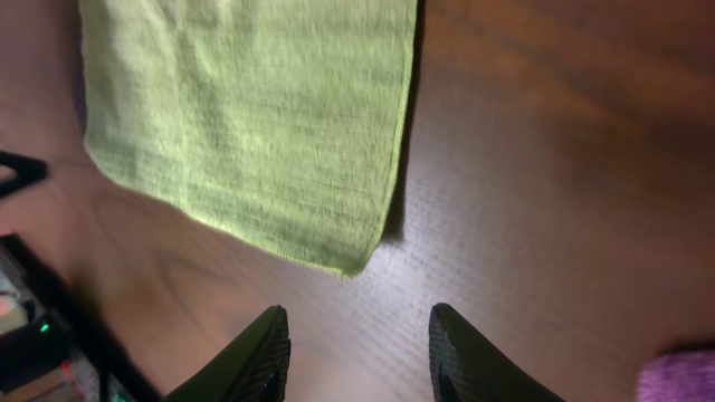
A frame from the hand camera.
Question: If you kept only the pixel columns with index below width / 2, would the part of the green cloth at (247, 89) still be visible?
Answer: yes

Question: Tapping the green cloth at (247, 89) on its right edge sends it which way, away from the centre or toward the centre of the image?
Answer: away from the centre

